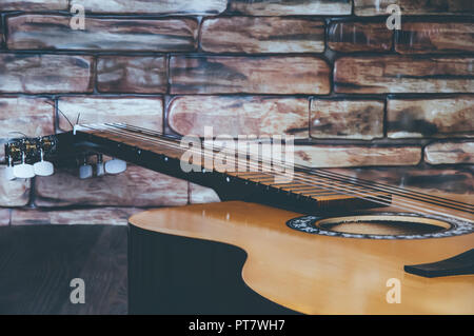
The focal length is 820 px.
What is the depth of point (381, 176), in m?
0.98
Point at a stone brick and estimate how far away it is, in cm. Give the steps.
Location: (102, 34)
Endpoints: (10, 32), (195, 36)
Size in the image = sqrt((195 - 10)^2 + (36 - 32)^2) = 185 px
Actual size: about 21.5 cm
Distance = focal length * actual size / size in the image = 820 * 21.5 / 185 = 95.3 cm
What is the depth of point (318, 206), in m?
0.65
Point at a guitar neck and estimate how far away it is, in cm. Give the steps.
Location: (222, 181)
Endpoints: (64, 134), (387, 203)
Size in the image = sqrt((387 - 64)^2 + (203 - 134)^2) = 330 px
Actual size: about 28.7 cm
Distance = focal length * actual size / size in the image = 820 * 28.7 / 330 = 71.3 cm
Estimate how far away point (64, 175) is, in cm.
96.3
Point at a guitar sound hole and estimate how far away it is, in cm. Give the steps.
Location: (383, 225)
Endpoints: (315, 224), (450, 226)
Size in the image = sqrt((450 - 315)^2 + (226 - 224)^2) = 135 px
Actual size: about 11.0 cm
Distance = focal length * actual size / size in the image = 820 * 11.0 / 135 = 66.8 cm
